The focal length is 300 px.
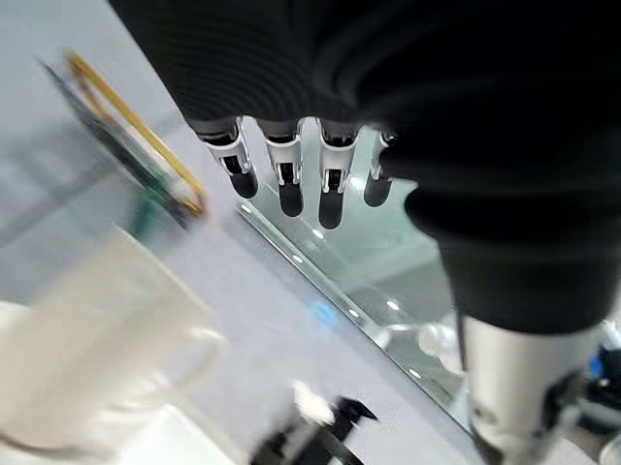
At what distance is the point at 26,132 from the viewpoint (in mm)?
545

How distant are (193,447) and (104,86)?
0.581 meters

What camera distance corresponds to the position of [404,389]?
63.4cm

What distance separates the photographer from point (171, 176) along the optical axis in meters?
0.520

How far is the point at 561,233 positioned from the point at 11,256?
69.8cm

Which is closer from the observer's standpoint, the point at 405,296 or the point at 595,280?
the point at 595,280

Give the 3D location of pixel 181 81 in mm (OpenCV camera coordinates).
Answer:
(-29, -36, 64)

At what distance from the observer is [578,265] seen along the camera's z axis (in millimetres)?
73

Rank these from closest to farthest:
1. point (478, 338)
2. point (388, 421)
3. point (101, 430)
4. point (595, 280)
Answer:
point (595, 280) → point (478, 338) → point (101, 430) → point (388, 421)

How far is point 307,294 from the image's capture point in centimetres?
62.8

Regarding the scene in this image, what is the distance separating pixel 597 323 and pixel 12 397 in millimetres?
254

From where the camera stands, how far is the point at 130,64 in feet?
2.113

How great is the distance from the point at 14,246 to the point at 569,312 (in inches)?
27.70

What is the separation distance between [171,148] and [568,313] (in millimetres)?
694

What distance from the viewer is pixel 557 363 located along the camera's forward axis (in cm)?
10.1

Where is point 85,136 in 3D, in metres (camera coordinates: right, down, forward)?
(-0.443, -0.222, 0.576)

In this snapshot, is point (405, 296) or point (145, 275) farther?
point (405, 296)

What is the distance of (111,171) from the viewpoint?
575 millimetres

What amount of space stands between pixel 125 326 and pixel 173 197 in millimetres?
417

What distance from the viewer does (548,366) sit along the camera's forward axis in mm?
103

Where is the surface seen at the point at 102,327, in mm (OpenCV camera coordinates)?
(-120, 43, 170)

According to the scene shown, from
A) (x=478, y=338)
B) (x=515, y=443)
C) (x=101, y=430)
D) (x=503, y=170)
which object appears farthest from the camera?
(x=101, y=430)

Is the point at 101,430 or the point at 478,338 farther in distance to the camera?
the point at 101,430
